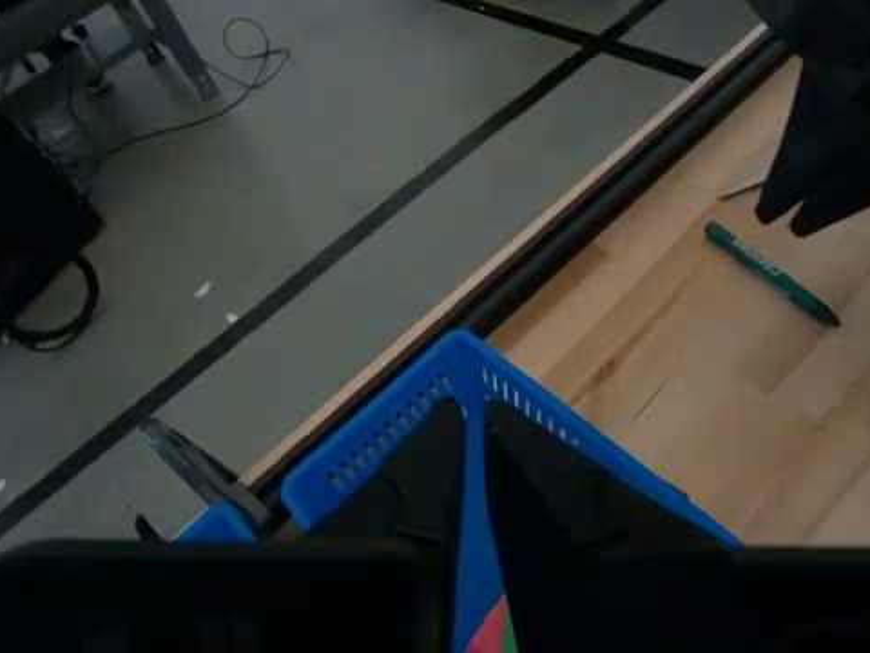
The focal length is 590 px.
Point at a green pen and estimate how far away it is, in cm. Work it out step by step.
Position in the image: (778, 280)
Edge pixels: (705, 225), (839, 326)
Size in pixels = sqrt((839 - 705)^2 + (326 - 225)^2) = 168 px
Physical size: about 8.8 cm
Distance from the camera = focal length * physical size / size in pixels = 590 * 8.8 / 168 = 30.9 cm
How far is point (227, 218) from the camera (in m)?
1.890
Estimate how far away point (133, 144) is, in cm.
231.0
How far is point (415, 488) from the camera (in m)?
0.070
